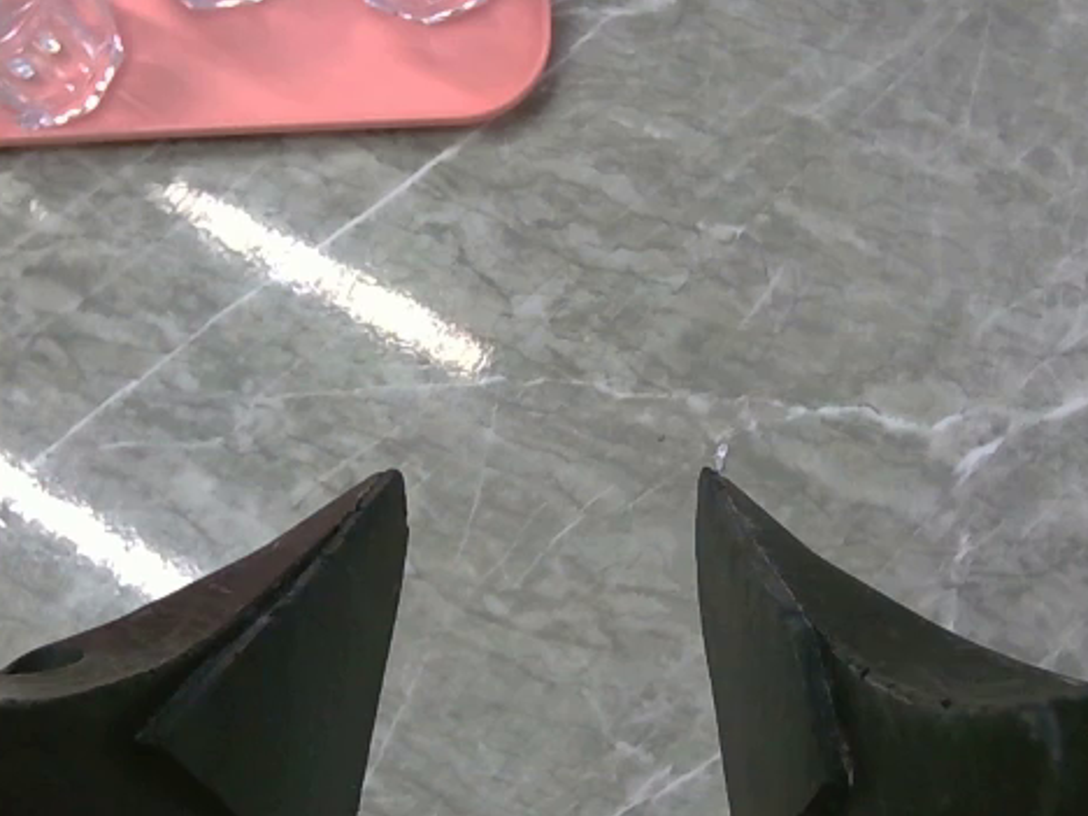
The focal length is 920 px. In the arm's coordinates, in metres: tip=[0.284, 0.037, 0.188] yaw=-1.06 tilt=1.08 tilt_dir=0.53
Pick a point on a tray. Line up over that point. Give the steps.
Tray: at (305, 61)
Where the gripper would land: (586, 538)
Error right in the picture ≈ -0.110 m
Error up in the picture ≈ 0.184 m
Picture right, in the arm's axes = (cos(yaw), sin(yaw)) = (cos(-1.06), sin(-1.06)) = (0.489, -0.872)
Picture up, in the arm's axes = (-sin(yaw), cos(yaw)) = (0.872, 0.489)
Move = error right × picture right + error up × picture up = -0.110 × (0.489, -0.872) + 0.184 × (0.872, 0.489) = (0.107, 0.186) m
Goal = tip + move = (0.284, 0.037) + (0.107, 0.186) = (0.391, 0.223) m
Distance to move = √(0.107² + 0.186²) = 0.215 m
Lined up before the move (within 0.02 m)? 0.215 ≥ 0.02, so no
